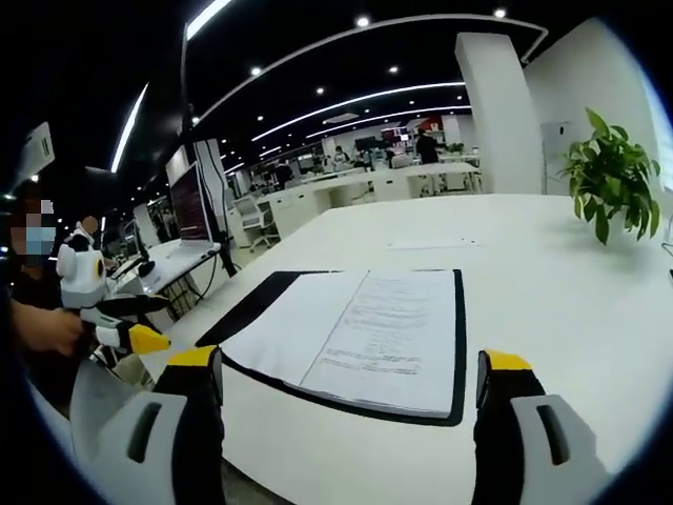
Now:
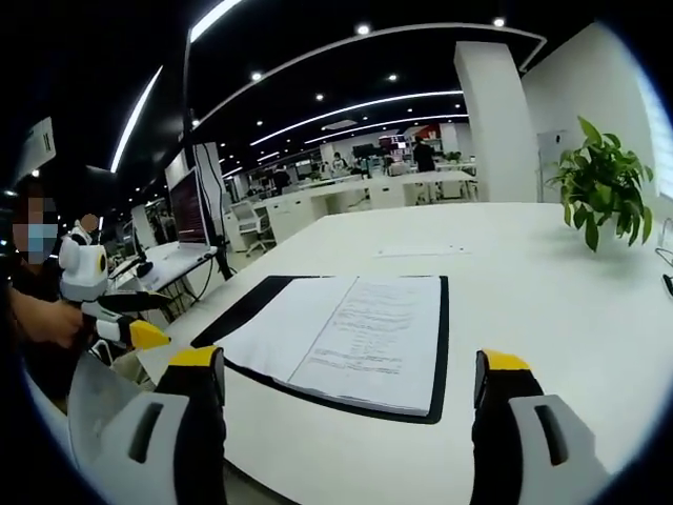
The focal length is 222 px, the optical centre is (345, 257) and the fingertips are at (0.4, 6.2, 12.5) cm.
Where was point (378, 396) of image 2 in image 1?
[396, 399]
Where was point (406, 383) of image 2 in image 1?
[425, 384]
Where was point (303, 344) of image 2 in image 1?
[314, 344]
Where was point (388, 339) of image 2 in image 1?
[404, 337]
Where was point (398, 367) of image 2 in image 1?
[415, 367]
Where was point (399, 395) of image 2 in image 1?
[418, 397]
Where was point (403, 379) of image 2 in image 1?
[421, 380]
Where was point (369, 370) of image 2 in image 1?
[386, 371]
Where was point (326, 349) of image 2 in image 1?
[338, 349]
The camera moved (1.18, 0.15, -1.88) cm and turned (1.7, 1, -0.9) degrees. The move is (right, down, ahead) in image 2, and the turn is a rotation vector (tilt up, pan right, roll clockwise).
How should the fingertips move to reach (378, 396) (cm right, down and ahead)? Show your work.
Match in image 1: (396, 399)
Lens distortion: too large to triangulate
Depth ≈ 21.6 cm
Right of the camera ≈ 3.8 cm
Down from the camera ≈ 15.8 cm
Offset = (right, down, depth) − fingertips = (3.8, 15.8, 21.6) − (0.4, 6.2, 12.5) = (3.4, 9.6, 9.1) cm
Would the fingertips close on that exact spot? no
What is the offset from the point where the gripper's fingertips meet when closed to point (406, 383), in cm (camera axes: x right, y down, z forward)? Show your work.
Match in image 1: (425, 384)
Lens distortion: too large to triangulate
Depth ≈ 22.4 cm
Right of the camera ≈ 7.2 cm
Down from the camera ≈ 14.7 cm
Offset = (right, down, depth) − fingertips = (7.2, 14.7, 22.4) − (0.4, 6.2, 12.5) = (6.8, 8.5, 9.9) cm
Would the fingertips close on that exact spot? no
